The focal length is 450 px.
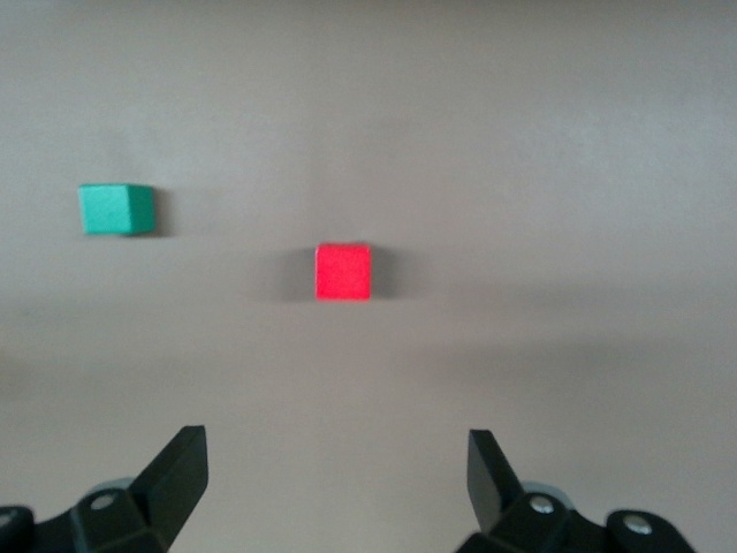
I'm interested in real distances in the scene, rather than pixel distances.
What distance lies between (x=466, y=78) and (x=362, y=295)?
0.840ft

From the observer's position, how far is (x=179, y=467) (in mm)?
126

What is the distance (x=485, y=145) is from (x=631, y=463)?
42.3cm

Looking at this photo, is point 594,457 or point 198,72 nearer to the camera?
point 198,72

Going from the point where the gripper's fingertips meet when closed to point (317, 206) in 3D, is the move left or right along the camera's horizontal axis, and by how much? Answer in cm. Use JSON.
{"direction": "left", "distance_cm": 4.9}

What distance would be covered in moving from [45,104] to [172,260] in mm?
212

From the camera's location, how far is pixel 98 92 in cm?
47.4

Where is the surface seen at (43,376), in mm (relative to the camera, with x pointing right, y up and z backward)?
(-390, -116, -524)

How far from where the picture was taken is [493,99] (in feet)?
1.559

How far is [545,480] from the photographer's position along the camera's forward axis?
54.4 centimetres

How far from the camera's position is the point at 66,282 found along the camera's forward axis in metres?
0.506

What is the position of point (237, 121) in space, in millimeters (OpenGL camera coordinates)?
(-144, 169, -479)

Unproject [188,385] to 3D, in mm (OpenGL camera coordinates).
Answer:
(-217, -127, -525)

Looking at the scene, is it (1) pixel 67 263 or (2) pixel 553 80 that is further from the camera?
(1) pixel 67 263

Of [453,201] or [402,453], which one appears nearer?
[453,201]

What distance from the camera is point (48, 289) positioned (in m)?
0.508

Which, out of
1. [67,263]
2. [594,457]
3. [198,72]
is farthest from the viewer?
[594,457]

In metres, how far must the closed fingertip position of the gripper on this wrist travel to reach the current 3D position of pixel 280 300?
0.360

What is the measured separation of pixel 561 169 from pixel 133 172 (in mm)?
471

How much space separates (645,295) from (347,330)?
34.5 centimetres

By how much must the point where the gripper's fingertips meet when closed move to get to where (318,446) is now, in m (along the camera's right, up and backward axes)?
(-0.053, -0.143, -0.373)

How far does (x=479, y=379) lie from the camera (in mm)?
524

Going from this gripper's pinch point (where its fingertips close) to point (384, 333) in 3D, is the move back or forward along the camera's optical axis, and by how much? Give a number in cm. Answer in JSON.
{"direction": "forward", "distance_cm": 35.2}

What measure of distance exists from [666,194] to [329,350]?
41.6 centimetres

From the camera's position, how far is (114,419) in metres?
0.532

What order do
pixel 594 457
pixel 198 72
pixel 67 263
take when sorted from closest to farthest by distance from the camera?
1. pixel 198 72
2. pixel 67 263
3. pixel 594 457

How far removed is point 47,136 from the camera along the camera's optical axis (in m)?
0.481
